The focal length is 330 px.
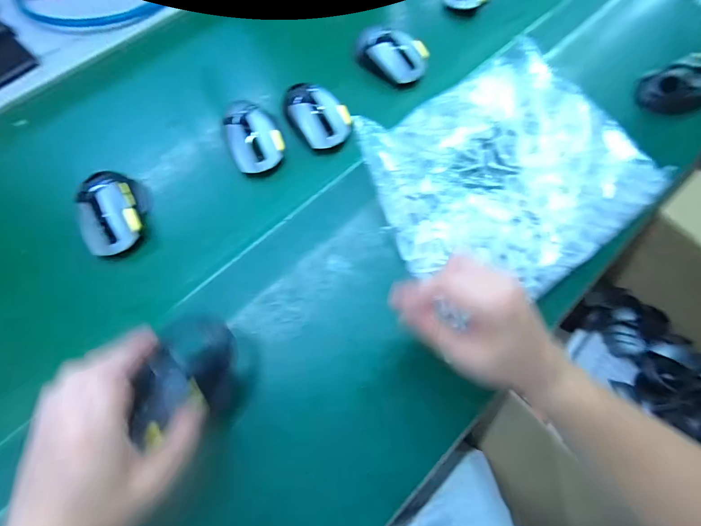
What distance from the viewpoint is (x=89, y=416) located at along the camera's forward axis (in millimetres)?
223

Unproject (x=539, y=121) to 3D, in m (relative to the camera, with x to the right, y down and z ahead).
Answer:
(0.249, -0.186, 0.439)

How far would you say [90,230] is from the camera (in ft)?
1.226

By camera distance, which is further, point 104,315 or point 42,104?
point 42,104

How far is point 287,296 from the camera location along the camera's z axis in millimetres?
378

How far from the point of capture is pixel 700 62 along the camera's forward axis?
45.4cm

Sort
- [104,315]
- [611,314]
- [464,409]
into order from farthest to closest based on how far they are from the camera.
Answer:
[611,314], [104,315], [464,409]

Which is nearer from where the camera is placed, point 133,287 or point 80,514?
point 80,514

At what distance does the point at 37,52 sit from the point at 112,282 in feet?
1.247

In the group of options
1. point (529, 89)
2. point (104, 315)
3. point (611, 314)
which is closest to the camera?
point (104, 315)

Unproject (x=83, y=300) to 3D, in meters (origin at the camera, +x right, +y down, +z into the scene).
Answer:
(-0.327, 0.046, 0.408)

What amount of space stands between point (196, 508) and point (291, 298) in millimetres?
208

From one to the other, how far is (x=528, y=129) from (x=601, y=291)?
361mm

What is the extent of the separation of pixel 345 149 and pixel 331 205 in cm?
7.4

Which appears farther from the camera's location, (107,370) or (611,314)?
(611,314)

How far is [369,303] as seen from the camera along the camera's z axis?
0.385m

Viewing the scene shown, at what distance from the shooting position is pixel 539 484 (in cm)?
42.6

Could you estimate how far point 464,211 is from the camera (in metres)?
0.397

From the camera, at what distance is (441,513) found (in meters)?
0.405

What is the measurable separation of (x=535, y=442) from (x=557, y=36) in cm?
62.8

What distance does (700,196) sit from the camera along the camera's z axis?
59.5 centimetres

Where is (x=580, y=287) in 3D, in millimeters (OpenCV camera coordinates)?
(264, 29, 383)

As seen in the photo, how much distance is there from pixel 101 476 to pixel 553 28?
2.638ft
